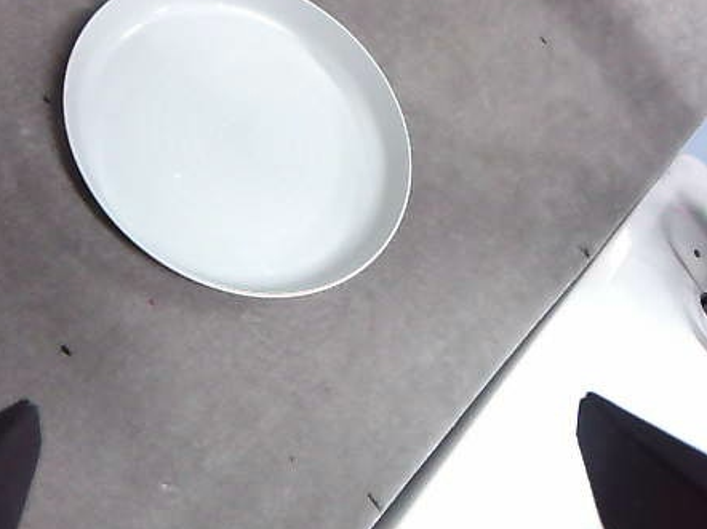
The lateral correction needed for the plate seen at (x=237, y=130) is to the left.
